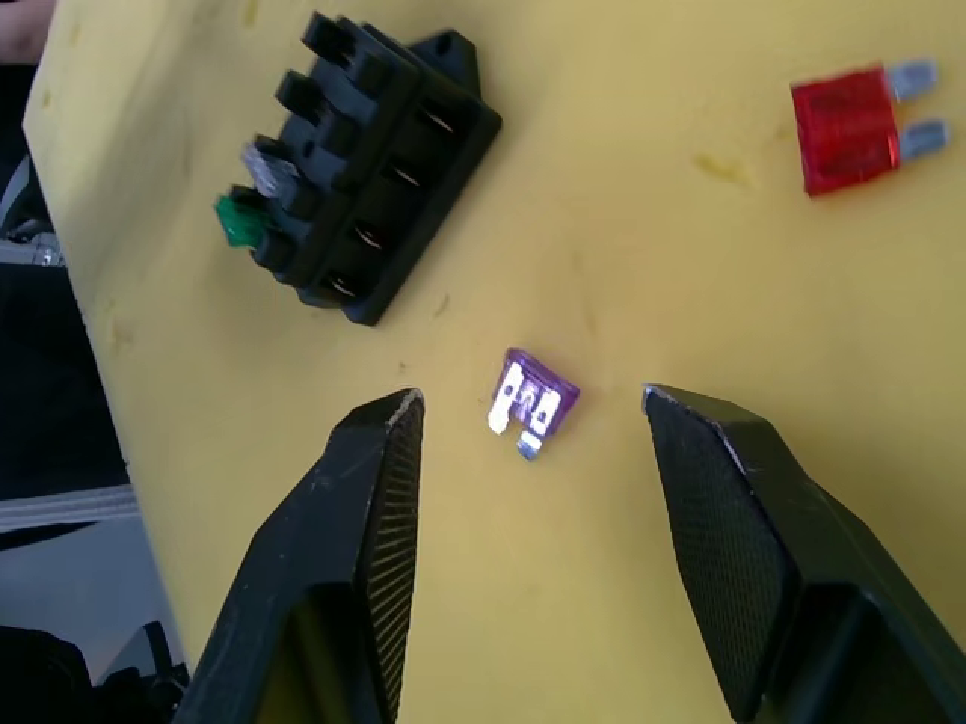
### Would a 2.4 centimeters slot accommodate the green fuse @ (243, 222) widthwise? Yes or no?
Yes.

